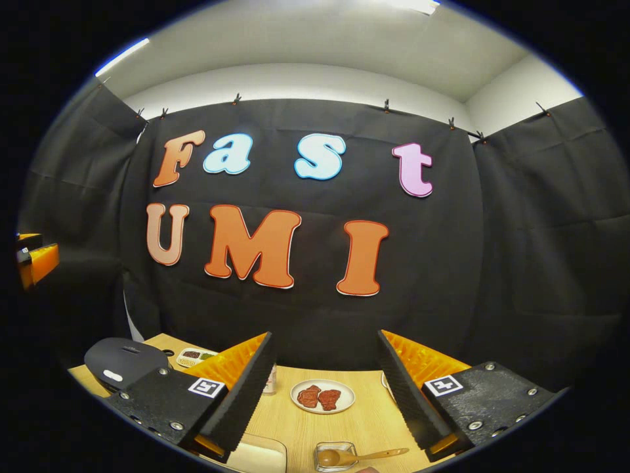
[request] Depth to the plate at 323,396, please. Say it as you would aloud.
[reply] Four hundred fifty-four millimetres.
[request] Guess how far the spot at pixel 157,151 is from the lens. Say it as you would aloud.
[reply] Seven hundred seventy-five millimetres.
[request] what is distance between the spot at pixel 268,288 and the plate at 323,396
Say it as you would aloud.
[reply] Four hundred fifty-eight millimetres.
